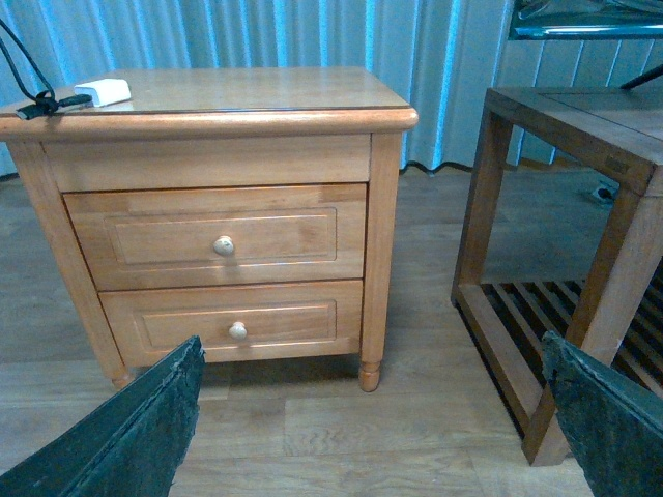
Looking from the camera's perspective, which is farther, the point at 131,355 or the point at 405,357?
the point at 405,357

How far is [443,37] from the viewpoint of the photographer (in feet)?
5.122

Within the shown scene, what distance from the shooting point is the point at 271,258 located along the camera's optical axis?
0.559 m

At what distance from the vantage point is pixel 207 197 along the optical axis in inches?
19.85

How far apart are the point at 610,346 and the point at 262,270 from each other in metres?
0.442

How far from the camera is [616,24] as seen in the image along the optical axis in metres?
0.467

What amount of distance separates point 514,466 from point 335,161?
0.523 metres

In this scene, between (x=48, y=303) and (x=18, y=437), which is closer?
(x=18, y=437)

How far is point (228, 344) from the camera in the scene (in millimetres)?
634

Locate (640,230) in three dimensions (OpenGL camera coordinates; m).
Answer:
(0.299, 0.023, -0.395)

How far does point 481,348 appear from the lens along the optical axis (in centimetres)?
78.3

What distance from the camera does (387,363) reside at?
0.788 meters

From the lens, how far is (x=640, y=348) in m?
0.764

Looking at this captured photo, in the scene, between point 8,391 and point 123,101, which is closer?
point 123,101

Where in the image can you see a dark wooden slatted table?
[580,207]

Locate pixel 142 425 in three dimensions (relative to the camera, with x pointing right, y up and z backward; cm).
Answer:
(-3.5, -3.2, -7.5)

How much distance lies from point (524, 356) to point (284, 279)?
48.5 cm

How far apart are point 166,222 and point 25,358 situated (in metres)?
0.538
